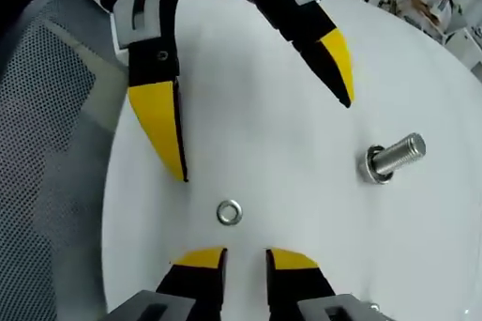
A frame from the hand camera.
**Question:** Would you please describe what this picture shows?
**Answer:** Black and yellow gripper fingers reach over a white tabletop holding a few small metal parts, with a grey mesh surface to the left.

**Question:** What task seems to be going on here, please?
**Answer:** Robotic grippers seem to be handling or assembling small metal parts on a table.

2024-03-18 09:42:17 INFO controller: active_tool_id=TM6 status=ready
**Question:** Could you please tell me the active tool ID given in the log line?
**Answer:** The active tool ID is TM6.

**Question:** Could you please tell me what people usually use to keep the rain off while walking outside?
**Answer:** An umbrella or a raincoat.

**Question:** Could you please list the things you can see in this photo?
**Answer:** There are black and yellow gripper fingers, a small metal ring, a metal cylinder with a ring at its base, a white tabletop and a grey mesh surface.

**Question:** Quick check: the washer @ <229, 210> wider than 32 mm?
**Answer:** No.

